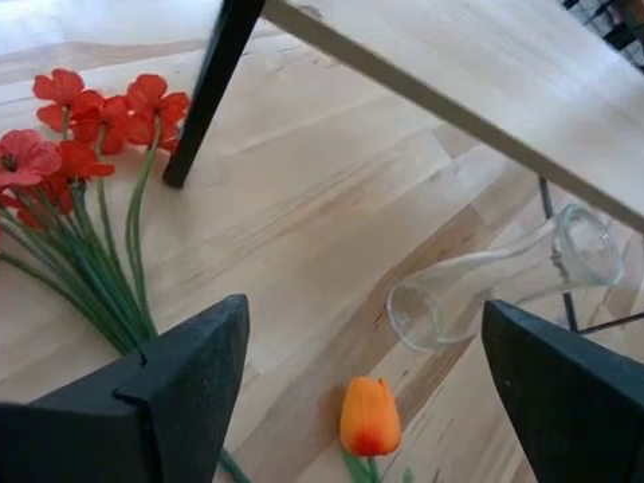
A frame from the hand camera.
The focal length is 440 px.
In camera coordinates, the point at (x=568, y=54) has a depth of 311 millimeters.
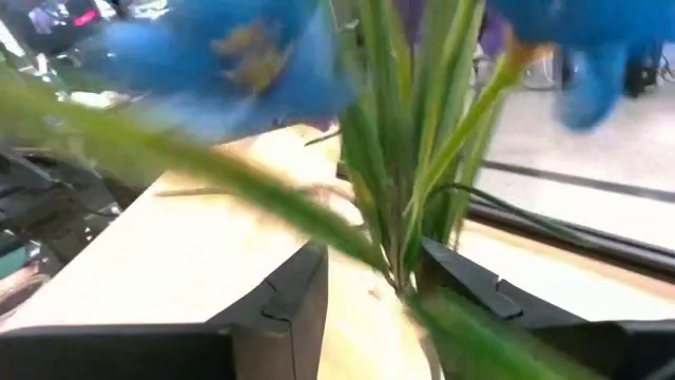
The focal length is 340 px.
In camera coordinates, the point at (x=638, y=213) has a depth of 1363 millimeters.
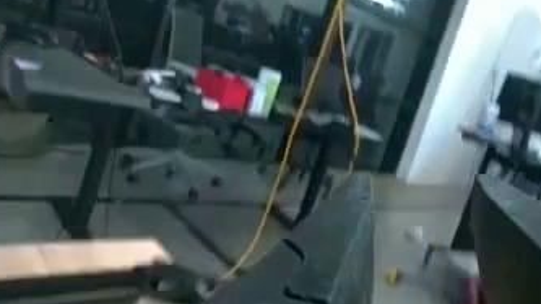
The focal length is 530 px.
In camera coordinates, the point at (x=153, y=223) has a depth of 2968 millimeters.
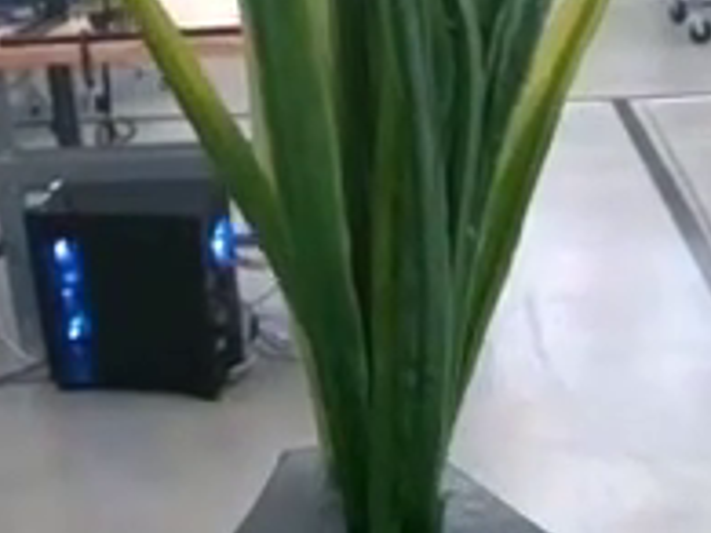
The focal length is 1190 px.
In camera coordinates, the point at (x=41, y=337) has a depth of 2887 millimeters.
